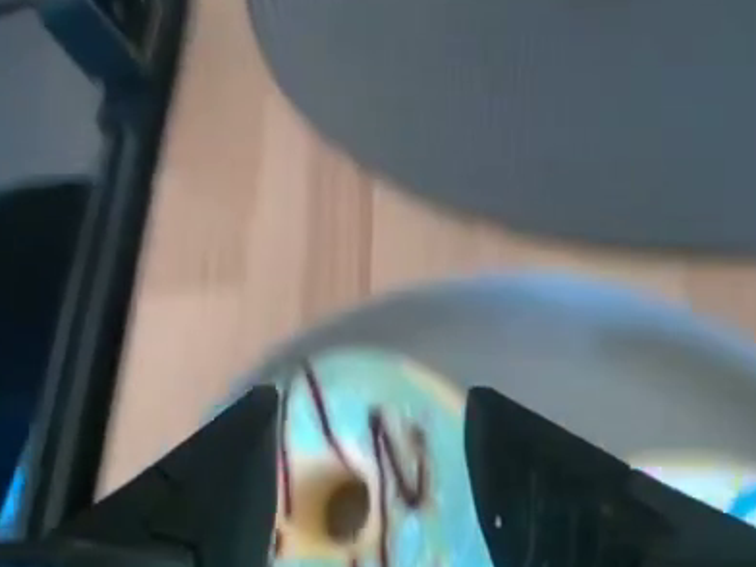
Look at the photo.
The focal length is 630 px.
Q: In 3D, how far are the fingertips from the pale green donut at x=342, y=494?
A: 4.4 cm
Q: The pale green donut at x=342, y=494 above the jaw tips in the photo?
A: no
